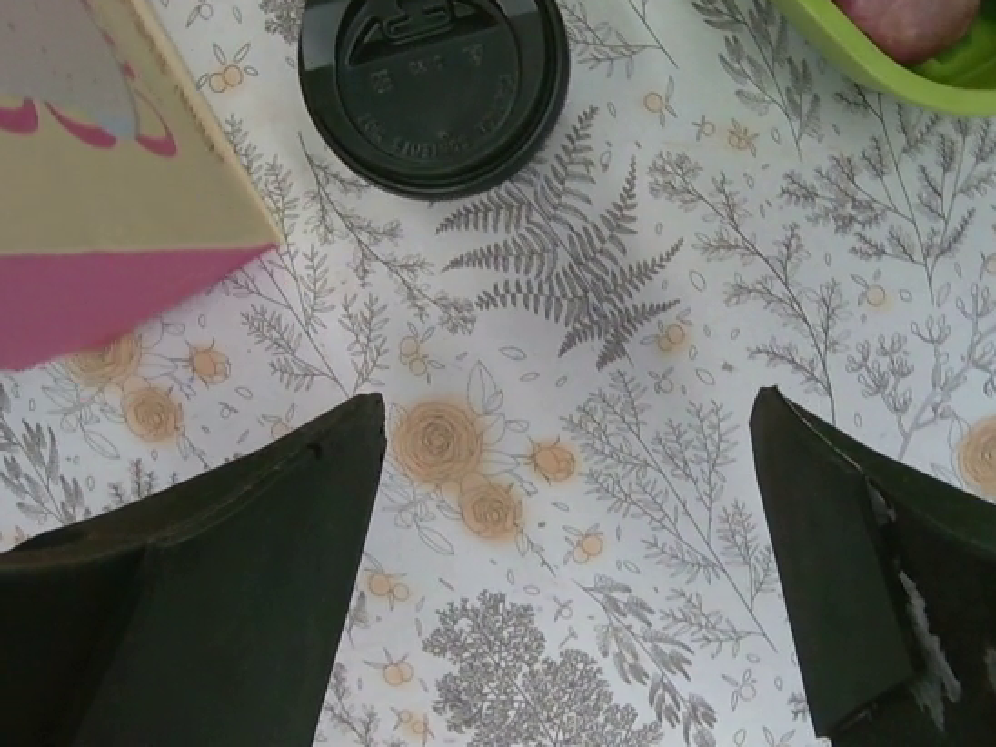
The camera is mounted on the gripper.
- From the jaws, how far left or right is the lid at pixel (435, 51)? Answer in a sentence.
- It's 4.4 cm to the left.
- Tool tip moves 20 cm along its heading. Still short of the lid at pixel (435, 51) afterwards?
- no
